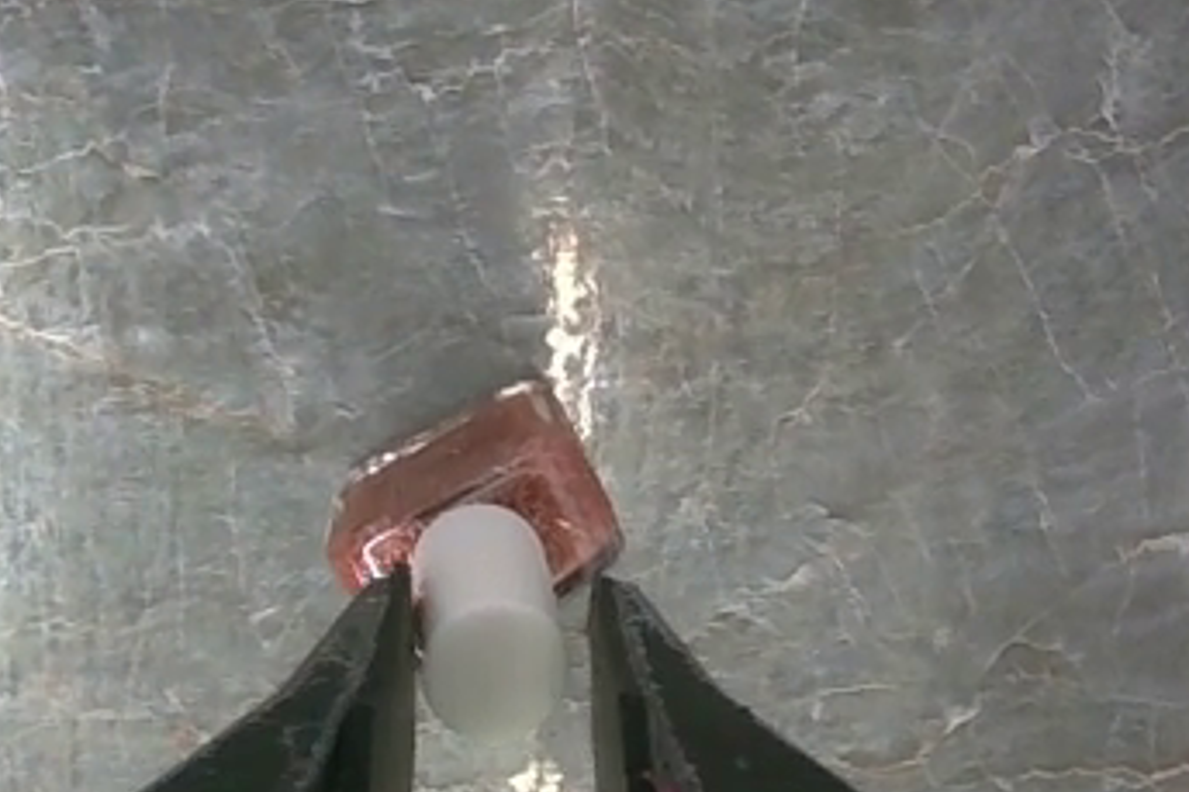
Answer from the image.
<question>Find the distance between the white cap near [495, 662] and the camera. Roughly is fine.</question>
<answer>14 cm.</answer>
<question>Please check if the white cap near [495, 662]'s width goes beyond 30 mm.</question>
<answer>No.</answer>
